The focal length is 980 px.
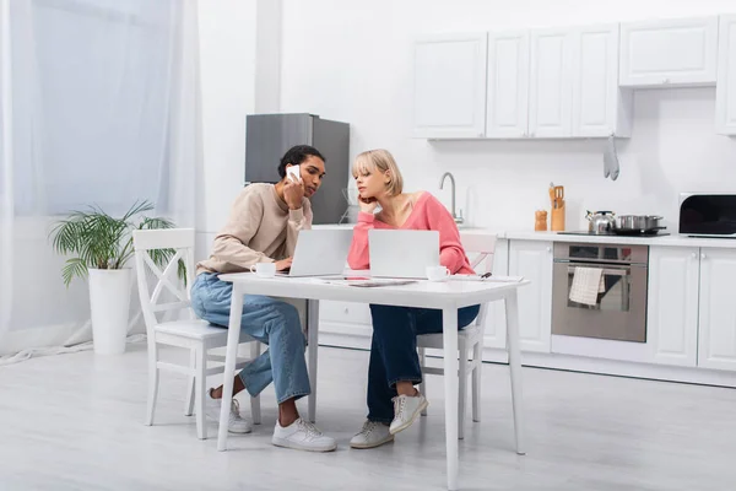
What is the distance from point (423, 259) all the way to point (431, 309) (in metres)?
0.34

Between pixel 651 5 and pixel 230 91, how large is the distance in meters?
2.79

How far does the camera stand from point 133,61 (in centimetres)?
633

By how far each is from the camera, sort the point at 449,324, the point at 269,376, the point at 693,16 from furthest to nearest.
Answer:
the point at 693,16, the point at 269,376, the point at 449,324

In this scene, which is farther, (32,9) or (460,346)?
(32,9)

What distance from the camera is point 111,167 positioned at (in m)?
6.23

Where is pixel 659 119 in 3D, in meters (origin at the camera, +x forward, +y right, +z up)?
(5.68, 1.69, 0.73)

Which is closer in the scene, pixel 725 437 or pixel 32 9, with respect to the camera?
pixel 725 437

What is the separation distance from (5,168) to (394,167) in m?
2.65

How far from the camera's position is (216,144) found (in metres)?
6.74

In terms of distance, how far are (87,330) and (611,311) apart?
315 centimetres

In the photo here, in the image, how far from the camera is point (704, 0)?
5.53 m

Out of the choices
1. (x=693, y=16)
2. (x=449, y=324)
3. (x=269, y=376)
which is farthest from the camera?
(x=693, y=16)

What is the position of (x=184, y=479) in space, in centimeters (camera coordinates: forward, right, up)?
(327, -61, -78)

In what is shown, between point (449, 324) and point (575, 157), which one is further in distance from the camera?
point (575, 157)

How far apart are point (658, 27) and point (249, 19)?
8.94 ft

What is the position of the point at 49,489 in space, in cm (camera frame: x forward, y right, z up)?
(316, -102, -78)

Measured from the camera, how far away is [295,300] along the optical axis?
13.9 ft

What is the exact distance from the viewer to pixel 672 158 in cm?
567

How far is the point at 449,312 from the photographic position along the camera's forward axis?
320cm

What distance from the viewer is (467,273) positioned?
155 inches

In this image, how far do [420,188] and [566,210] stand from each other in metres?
1.00

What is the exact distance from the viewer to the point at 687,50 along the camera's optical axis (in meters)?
5.27
